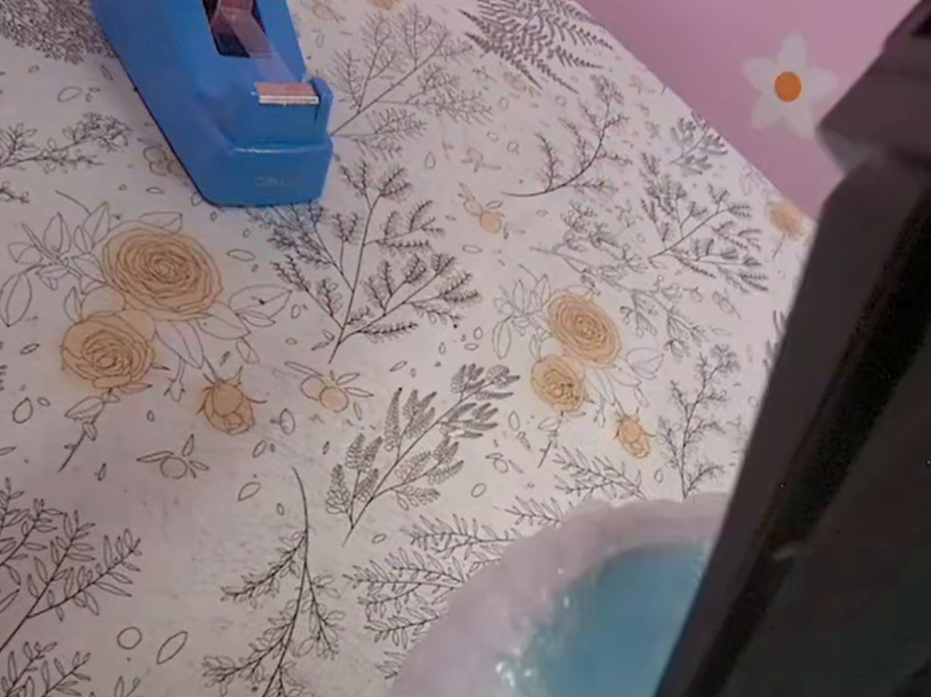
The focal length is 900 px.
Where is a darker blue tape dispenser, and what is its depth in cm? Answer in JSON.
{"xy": [206, 51], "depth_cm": 30.7}
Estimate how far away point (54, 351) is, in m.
0.27
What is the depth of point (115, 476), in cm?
26.4
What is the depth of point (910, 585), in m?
0.08
